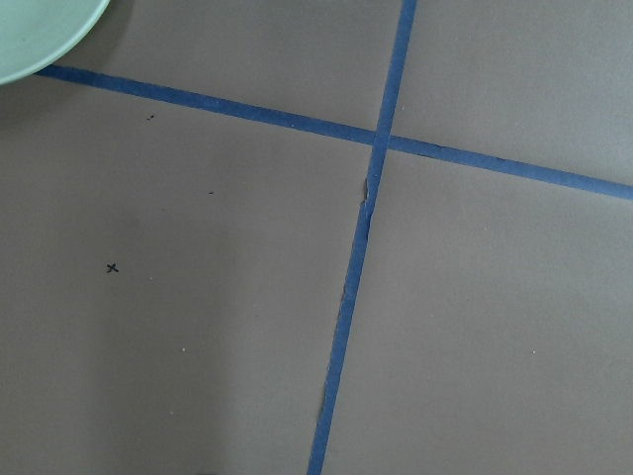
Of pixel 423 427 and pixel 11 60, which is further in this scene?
pixel 423 427

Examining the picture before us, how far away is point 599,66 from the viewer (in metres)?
0.339

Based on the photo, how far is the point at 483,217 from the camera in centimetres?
33.6

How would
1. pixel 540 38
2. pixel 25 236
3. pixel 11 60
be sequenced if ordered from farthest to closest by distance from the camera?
pixel 540 38 > pixel 25 236 > pixel 11 60

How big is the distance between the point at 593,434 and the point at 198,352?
0.306 metres

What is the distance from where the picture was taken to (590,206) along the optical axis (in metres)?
0.342

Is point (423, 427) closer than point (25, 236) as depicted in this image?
No

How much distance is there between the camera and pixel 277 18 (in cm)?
32.0

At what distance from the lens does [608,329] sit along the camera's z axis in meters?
0.347

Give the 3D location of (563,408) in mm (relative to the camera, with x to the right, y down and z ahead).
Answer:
(186, 131, 346)

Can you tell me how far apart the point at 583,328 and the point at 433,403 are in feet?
0.417

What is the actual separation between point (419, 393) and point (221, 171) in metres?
0.216

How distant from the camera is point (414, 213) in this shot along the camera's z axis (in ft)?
1.089

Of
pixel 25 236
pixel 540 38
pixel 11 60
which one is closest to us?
pixel 11 60

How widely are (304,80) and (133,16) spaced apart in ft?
0.407

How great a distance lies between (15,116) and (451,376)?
35.7 centimetres

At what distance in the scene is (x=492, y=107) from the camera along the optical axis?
0.334m

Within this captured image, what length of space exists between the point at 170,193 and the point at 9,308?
0.444ft

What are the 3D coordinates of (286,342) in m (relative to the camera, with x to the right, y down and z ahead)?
(-0.023, 0.077, 0.329)

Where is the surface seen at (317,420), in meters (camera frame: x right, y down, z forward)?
(0.000, 0.134, 0.332)

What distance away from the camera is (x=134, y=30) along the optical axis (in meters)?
0.313

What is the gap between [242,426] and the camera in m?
0.329
